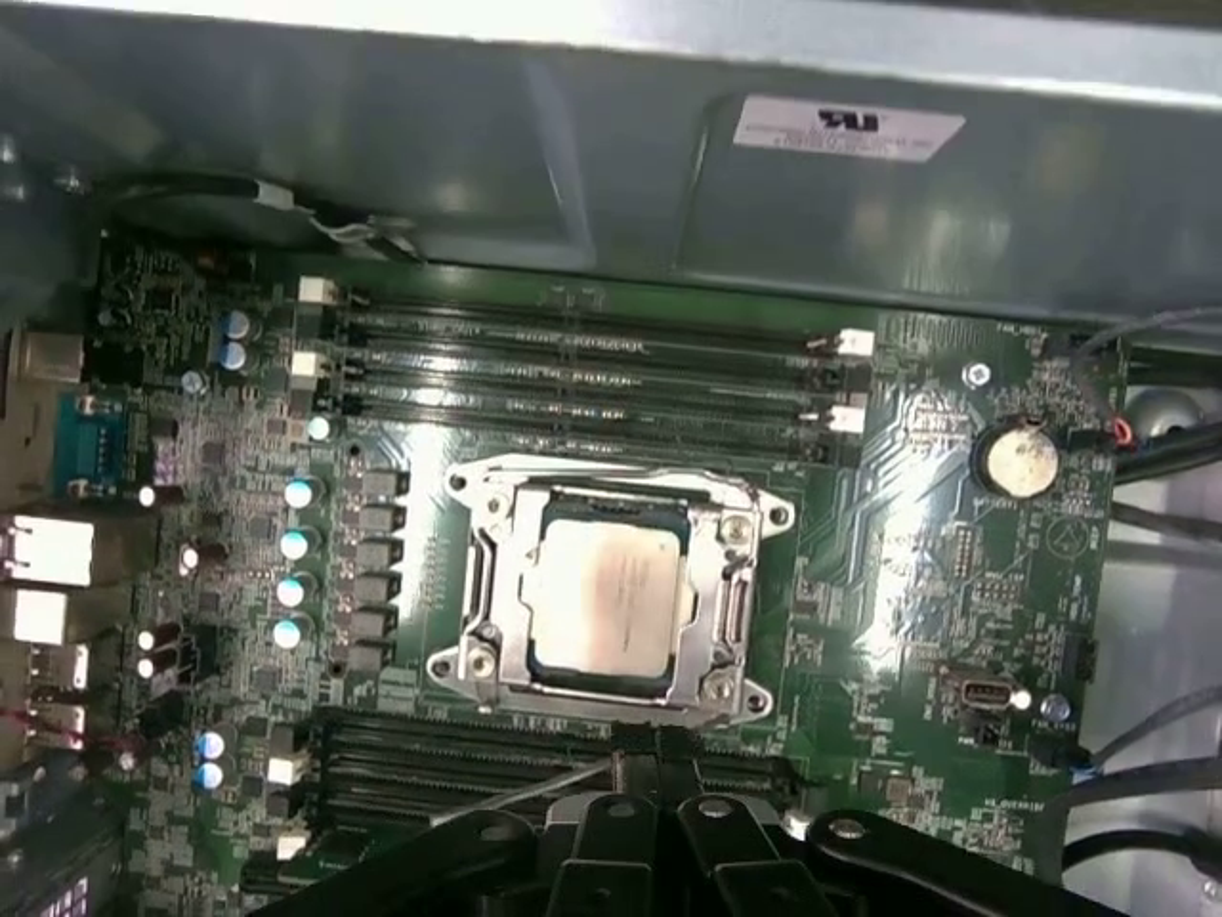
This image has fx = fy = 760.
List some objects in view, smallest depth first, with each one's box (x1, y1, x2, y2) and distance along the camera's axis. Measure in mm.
black cable: [1090, 684, 1222, 768]; 172 mm
black cable: [1033, 757, 1222, 885]; 174 mm
cylindrical capacitor: [137, 485, 185, 508]; 217 mm
cylindrical capacitor: [179, 541, 229, 571]; 217 mm
silver CPU processor: [428, 455, 794, 728]; 218 mm
cylindrical capacitor: [221, 309, 260, 342]; 218 mm
black cable: [1069, 304, 1222, 422]; 218 mm
cylindrical capacitor: [218, 342, 252, 373]; 218 mm
cylindrical capacitor: [284, 476, 325, 510]; 220 mm
cylindrical capacitor: [279, 527, 321, 562]; 220 mm
cylindrical capacitor: [275, 571, 317, 608]; 221 mm
cylindrical capacitor: [271, 613, 313, 650]; 222 mm
cylindrical capacitor: [141, 644, 179, 672]; 222 mm
cylindrical capacitor: [195, 730, 227, 760]; 223 mm
green motherboard: [55, 235, 1113, 913]; 224 mm
cylindrical capacitor: [193, 760, 225, 791]; 224 mm
cylindrical capacitor: [136, 621, 183, 653]; 225 mm
black cable: [1111, 502, 1222, 544]; 232 mm
black cable: [1062, 827, 1222, 881]; 232 mm

